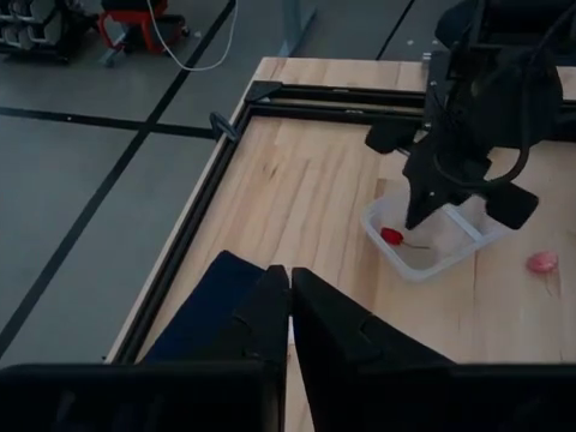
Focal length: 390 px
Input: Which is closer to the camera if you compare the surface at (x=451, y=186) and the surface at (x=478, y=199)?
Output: The surface at (x=451, y=186)
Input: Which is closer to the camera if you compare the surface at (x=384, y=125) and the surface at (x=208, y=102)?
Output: The surface at (x=384, y=125)
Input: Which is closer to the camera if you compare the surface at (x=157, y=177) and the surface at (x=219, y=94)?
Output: The surface at (x=157, y=177)
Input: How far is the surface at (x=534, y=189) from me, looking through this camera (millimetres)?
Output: Around 587mm
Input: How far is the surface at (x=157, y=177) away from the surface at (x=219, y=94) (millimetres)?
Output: Around 683mm
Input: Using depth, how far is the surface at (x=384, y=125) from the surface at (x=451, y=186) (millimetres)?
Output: Around 118mm
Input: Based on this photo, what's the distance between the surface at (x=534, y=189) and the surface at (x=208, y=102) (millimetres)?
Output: Around 1939mm
